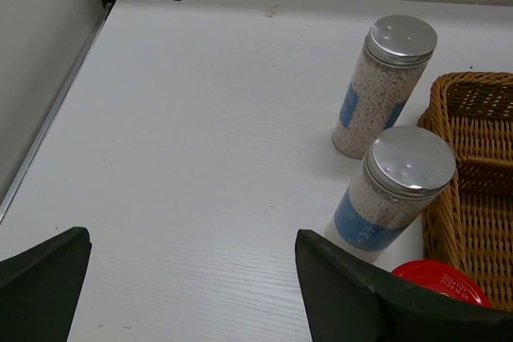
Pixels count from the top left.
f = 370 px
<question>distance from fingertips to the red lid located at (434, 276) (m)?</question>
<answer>0.175 metres</answer>
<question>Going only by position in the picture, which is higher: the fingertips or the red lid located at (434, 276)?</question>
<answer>The fingertips</answer>
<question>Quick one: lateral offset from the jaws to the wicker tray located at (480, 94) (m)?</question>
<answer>Right by 0.323 metres</answer>
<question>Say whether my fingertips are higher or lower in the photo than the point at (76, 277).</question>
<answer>Higher</answer>
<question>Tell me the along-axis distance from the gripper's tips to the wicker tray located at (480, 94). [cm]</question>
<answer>27.9 centimetres</answer>
